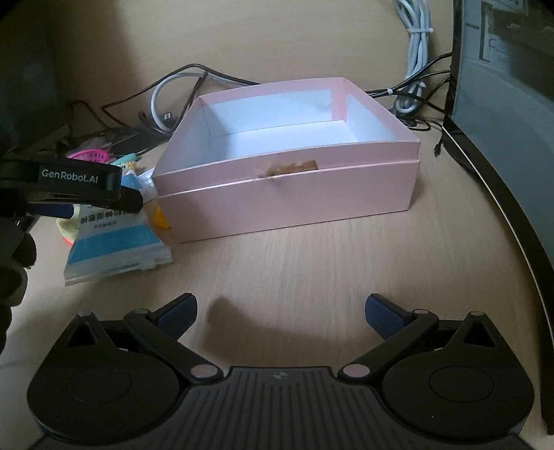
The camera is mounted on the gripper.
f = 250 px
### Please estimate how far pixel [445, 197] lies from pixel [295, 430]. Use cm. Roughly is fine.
It's about 24 cm.

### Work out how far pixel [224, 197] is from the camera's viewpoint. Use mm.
I'd estimate 181 mm.

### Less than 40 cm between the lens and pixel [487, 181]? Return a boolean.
True

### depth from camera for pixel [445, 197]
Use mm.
About 213 mm from the camera.

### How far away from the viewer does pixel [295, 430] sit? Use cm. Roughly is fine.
About 4 cm.

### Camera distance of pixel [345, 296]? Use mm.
159 mm from the camera.

